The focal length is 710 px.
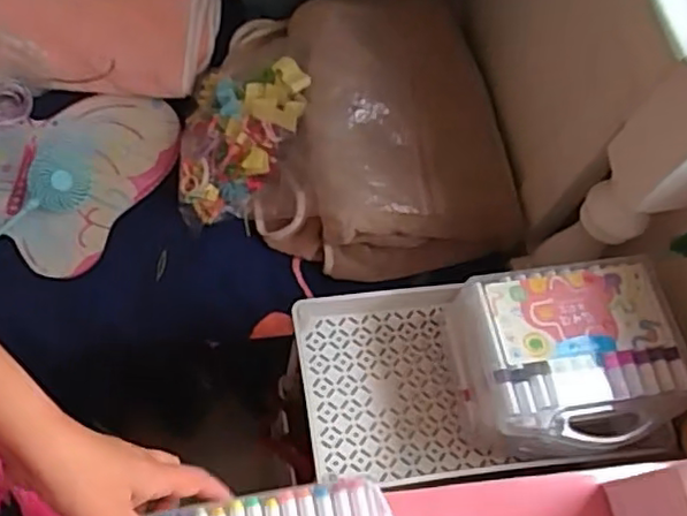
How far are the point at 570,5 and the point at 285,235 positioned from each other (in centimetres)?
41.3

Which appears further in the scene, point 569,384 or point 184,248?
point 184,248

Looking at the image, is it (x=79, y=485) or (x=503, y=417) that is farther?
(x=503, y=417)

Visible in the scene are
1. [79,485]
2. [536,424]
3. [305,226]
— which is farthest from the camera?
[305,226]

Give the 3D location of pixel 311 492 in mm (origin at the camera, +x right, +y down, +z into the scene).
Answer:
(-23, 159, 488)

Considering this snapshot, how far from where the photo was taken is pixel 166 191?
882mm

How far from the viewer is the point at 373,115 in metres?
0.860

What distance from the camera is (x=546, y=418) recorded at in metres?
0.649

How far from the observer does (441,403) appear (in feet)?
2.501

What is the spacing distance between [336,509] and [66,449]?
0.611ft

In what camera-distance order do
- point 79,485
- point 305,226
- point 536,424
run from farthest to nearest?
1. point 305,226
2. point 536,424
3. point 79,485

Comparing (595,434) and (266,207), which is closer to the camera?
(595,434)

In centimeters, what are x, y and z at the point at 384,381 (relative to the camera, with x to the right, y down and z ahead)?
(4.2, 13.0, 76.4)

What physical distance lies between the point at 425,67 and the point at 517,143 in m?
0.160

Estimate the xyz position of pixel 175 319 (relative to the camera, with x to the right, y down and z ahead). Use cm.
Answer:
(-20.7, 7.6, 86.4)

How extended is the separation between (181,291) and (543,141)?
48.6cm

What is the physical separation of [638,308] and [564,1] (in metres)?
0.357

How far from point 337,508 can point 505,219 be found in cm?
49.0

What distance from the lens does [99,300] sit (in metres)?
0.846

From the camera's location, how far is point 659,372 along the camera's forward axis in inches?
26.64

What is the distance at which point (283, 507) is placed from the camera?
483 mm

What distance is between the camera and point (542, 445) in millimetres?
732

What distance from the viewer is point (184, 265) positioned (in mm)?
870
